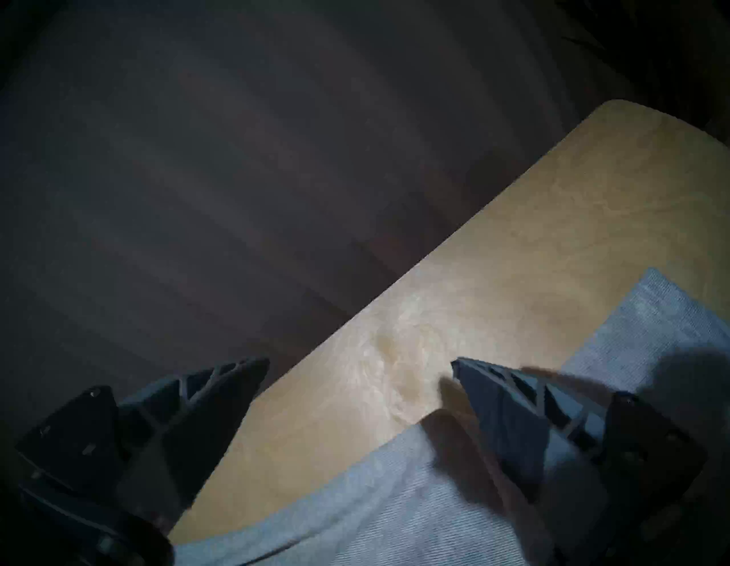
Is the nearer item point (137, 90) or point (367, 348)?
point (367, 348)

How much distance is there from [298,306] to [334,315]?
132 mm

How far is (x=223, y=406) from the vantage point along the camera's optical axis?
0.262 feet

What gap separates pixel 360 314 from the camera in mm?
287

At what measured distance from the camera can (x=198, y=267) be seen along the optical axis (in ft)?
2.444

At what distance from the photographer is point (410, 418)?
0.191 m

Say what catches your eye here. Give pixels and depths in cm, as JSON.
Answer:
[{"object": "pants", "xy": [393, 513], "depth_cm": 14.9}]

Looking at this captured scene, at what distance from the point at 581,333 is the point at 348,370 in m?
0.186

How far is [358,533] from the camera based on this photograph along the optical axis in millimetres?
154

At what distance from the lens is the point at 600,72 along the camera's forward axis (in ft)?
2.021

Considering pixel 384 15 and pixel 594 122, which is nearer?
pixel 594 122

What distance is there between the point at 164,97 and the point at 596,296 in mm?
771

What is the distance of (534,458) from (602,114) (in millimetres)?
299

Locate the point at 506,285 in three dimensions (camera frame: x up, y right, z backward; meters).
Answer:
(-0.004, 0.106, -0.194)

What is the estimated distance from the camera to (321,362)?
28.8 centimetres

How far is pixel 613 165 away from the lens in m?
0.176

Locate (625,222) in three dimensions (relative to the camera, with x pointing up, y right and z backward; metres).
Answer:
(0.038, 0.174, -0.153)

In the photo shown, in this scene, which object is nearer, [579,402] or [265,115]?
[579,402]
